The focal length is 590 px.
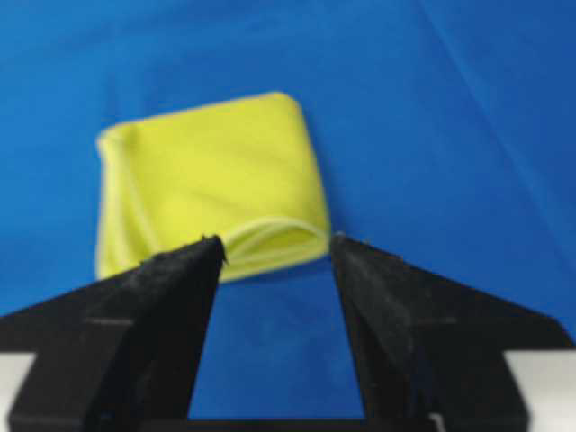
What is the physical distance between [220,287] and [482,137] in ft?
0.72

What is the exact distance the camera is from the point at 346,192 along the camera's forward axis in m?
0.41

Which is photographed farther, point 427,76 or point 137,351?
point 427,76

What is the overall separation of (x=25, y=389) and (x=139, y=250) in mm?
302

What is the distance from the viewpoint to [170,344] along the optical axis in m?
0.12

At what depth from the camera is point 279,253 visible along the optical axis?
36.8cm

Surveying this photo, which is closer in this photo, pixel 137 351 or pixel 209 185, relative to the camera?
pixel 137 351

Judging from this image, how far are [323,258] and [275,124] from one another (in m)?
0.11

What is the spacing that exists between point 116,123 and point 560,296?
35.1cm

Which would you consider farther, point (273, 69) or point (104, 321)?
point (273, 69)

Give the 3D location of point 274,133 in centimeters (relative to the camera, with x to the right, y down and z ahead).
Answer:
(-0.7, -6.5, 41.9)

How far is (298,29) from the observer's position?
1.744 feet

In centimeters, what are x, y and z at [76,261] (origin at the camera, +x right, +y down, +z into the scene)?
(-14.1, 2.5, 39.8)

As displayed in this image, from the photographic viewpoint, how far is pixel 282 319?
35.6 cm

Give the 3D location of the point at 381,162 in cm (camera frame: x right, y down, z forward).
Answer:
(7.0, -4.5, 42.2)

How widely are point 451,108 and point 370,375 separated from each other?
1.202 feet

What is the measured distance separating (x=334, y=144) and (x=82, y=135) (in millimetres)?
205

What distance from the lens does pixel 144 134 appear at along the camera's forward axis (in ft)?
1.43

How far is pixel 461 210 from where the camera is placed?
1.275 feet

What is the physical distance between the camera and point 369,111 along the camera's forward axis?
1.496 ft

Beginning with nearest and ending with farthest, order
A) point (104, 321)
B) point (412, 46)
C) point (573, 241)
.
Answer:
point (104, 321) < point (573, 241) < point (412, 46)

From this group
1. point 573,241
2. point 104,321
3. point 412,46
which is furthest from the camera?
point 412,46

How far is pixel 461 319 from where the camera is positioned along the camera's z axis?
0.290 feet
